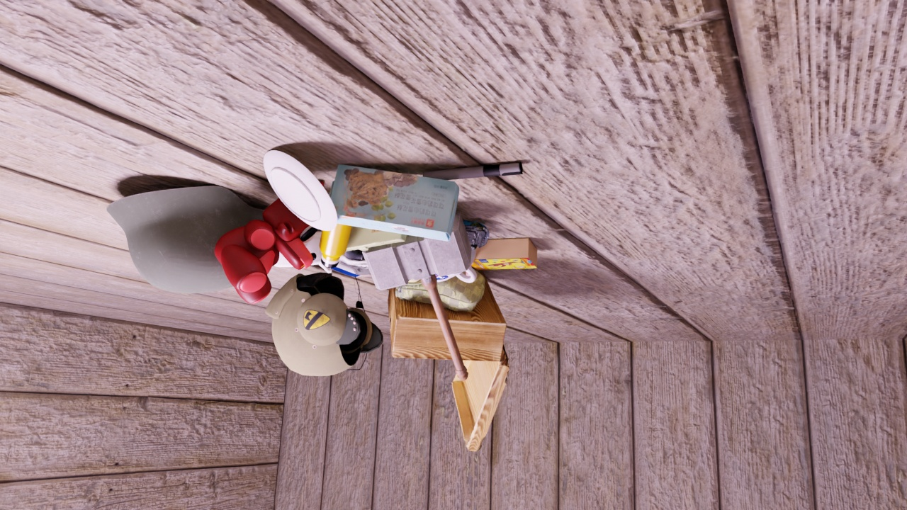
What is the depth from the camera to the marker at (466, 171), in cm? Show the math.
Edge pixels: (424, 176), (522, 167)
True size parallel to the image plane ~ 13.5 cm
Size in the image = sqrt((522 - 424)**2 + (176 - 167)**2) = 98 px
Focal length ~ 650 px
Distance = focal length * true size / size in the image = 650 * 13.5 / 98 = 89.5 cm
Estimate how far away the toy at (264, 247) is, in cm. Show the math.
Edge pixels: (230, 282), (310, 225)
True size parallel to the image plane ~ 15.3 cm
Size in the image = sqrt((310 - 230)**2 + (282 - 225)**2) = 98 px
Distance = focal length * true size / size in the image = 650 * 15.3 / 98 = 101.5 cm
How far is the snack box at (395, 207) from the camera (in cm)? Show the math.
Edge pixels: (331, 190), (456, 211)
True size parallel to the image plane ~ 17.6 cm
Size in the image = sqrt((456 - 331)**2 + (211 - 190)**2) = 127 px
Distance = focal length * true size / size in the image = 650 * 17.6 / 127 = 90.1 cm
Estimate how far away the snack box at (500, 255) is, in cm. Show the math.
Edge pixels: (475, 254), (537, 253)
True size parallel to the image plane ~ 12.3 cm
Size in the image = sqrt((537 - 475)**2 + (254 - 253)**2) = 62 px
Distance = focal length * true size / size in the image = 650 * 12.3 / 62 = 129.0 cm
